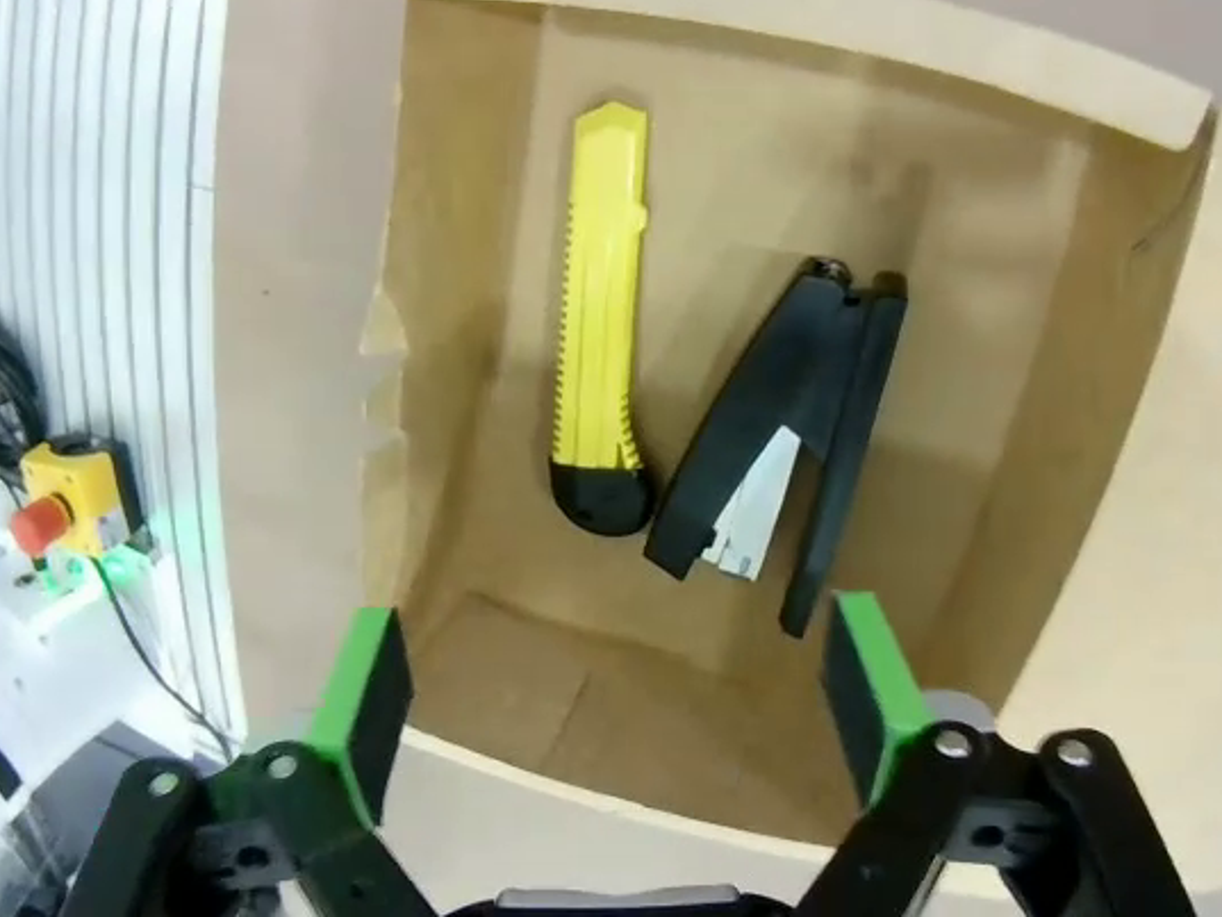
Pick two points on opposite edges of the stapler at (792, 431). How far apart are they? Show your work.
Physical size ≈ 4.9 cm
Opposite edges: (715, 398), (861, 462)
Size in the image = √((861 - 715)² + (462 - 398)²) = 159 px
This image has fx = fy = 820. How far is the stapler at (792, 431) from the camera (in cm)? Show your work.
Distance = focal length · physical size / size in the image = 820 · 4.9 / 159 = 25.3 cm
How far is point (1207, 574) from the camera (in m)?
0.163
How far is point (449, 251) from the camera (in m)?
0.232
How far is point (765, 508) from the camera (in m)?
0.265
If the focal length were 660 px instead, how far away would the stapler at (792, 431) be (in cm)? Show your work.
Distance = focal length · physical size / size in the image = 660 · 4.9 / 159 = 20.3 cm
